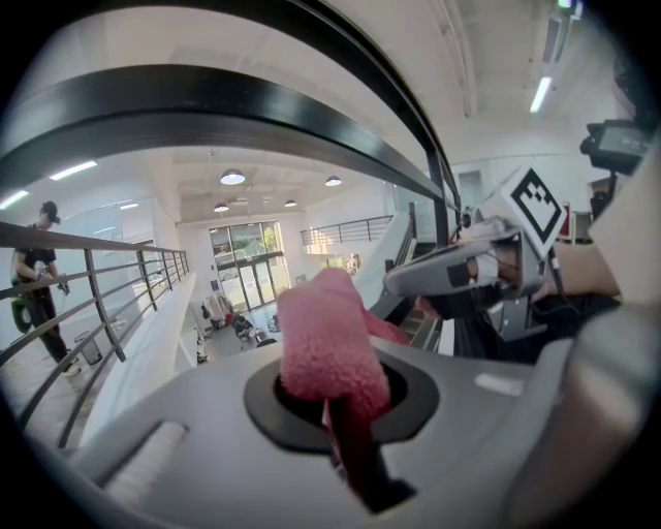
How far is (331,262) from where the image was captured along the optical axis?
25.606ft

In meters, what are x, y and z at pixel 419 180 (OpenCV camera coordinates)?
(0.155, -0.138, 0.237)

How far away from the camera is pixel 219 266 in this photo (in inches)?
228.05

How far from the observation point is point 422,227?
4.510 meters

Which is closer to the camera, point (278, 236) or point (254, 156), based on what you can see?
point (254, 156)

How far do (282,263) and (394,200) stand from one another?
582.5cm

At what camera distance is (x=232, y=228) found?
6189 mm

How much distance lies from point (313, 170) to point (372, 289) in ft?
14.828

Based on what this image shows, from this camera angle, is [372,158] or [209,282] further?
[209,282]

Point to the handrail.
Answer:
(207, 114)

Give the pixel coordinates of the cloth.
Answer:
(325,341)

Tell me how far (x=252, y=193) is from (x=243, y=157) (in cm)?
239.7

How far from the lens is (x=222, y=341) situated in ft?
14.992

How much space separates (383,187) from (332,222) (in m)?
2.610

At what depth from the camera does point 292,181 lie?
5.945 metres

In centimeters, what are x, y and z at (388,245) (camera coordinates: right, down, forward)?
(126.0, -28.0, 332.0)

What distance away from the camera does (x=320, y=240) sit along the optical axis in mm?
7223

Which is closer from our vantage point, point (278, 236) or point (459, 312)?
point (459, 312)

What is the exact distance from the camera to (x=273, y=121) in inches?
2.52
